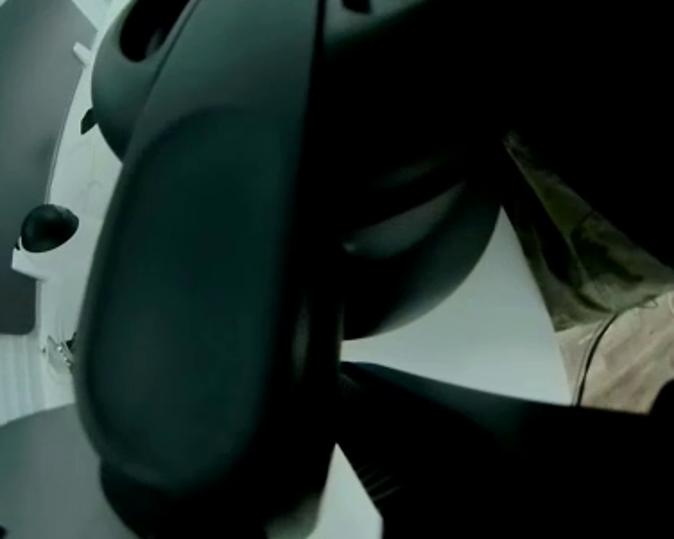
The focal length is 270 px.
| the surface at (70, 178) ↔ the surface at (443, 353) distance (mm) | 567 |
| the surface at (70, 178) z distance from camera (mm) | 298 |
| depth reading for the surface at (72, 126) (mm) | 325 |
| camera range to the surface at (63, 67) (mm) | 304 |
| Euclidean the surface at (106, 185)–the surface at (436, 357) (mm) | 453 |
| the surface at (443, 353) distance to camera (mm) | 226 |
